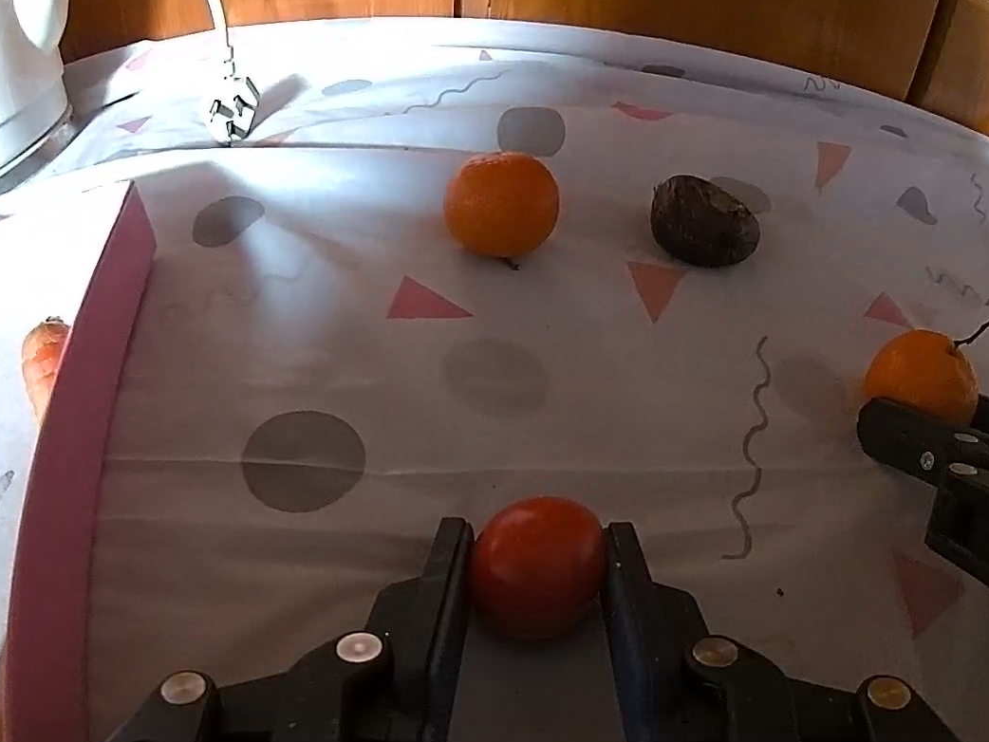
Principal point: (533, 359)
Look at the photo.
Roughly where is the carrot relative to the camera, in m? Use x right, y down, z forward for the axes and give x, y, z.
(-0.136, -0.011, 0.120)
